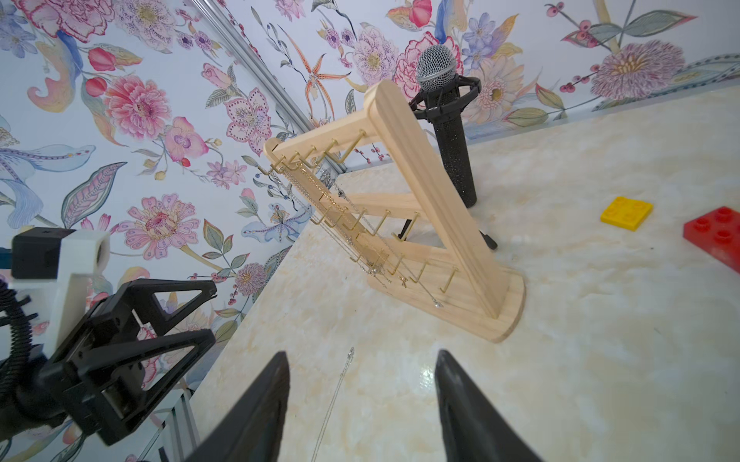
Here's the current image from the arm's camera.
(1) what in-plane offset gets the end effector aligned with the microphone near column 440, row 84 in the wrist cam view
I need it in cm.
Solution: 9.7 centimetres to the right, then 8.7 centimetres up.
(2) How much more forward travel do the fingers need to be level with the microphone near column 440, row 84? I need it in cm.
Solution: 30.4 centimetres.
(3) How far is the fingertip position from the yellow block near column 628, row 212? I need it in cm.
Solution: 35.4 centimetres.
